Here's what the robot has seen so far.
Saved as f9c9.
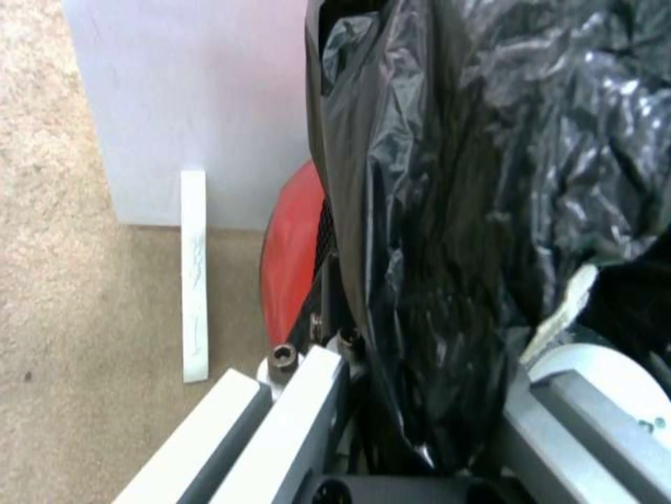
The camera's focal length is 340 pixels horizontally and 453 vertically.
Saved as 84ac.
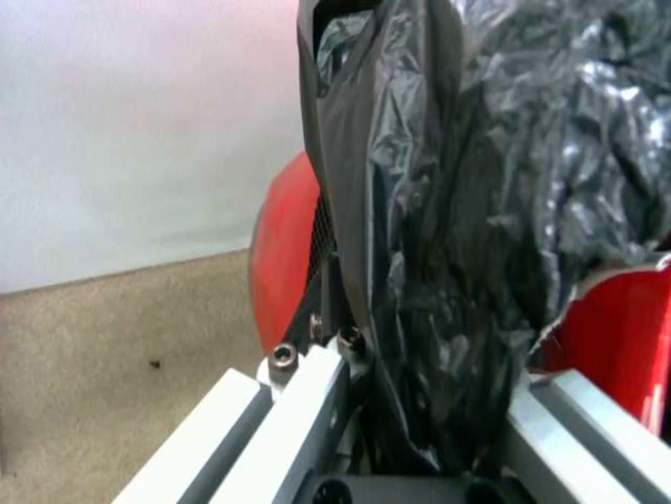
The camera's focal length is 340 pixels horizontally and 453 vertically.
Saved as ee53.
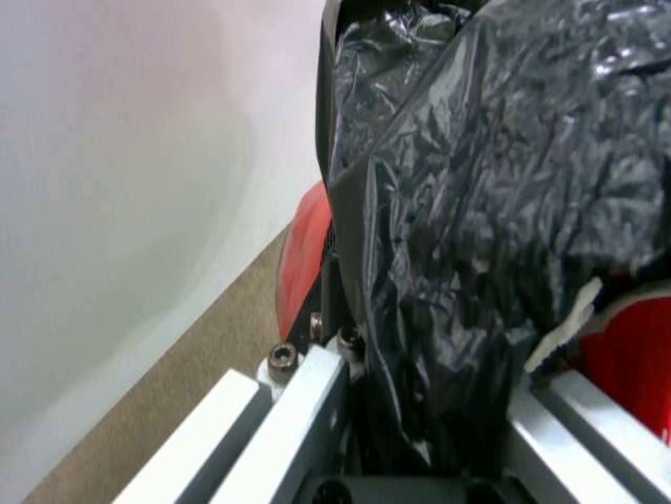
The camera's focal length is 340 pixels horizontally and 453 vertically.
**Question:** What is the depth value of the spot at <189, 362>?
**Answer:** 50.2 cm

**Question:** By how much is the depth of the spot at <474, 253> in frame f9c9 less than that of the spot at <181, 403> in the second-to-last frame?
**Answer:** 35.2 cm

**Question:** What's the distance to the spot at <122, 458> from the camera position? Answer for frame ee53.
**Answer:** 41.1 cm

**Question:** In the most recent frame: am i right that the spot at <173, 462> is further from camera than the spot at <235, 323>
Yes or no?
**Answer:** No

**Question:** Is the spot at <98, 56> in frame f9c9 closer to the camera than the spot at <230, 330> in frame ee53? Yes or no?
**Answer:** Yes

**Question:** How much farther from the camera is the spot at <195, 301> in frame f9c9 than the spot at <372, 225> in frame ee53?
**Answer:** 28.2 cm

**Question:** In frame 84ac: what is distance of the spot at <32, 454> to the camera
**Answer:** 33.9 cm

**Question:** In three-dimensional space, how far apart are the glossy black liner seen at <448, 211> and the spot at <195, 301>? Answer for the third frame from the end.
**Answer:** 34.4 cm

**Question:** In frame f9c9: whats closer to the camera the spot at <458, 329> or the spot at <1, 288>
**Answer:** The spot at <458, 329>

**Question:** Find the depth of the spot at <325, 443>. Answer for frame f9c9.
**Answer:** 7.8 cm

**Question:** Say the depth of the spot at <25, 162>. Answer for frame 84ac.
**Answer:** 27.5 cm

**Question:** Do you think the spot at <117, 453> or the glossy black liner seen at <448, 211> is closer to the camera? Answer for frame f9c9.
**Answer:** The glossy black liner seen at <448, 211>

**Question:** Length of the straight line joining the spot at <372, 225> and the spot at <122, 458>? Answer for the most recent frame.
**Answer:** 46.7 cm

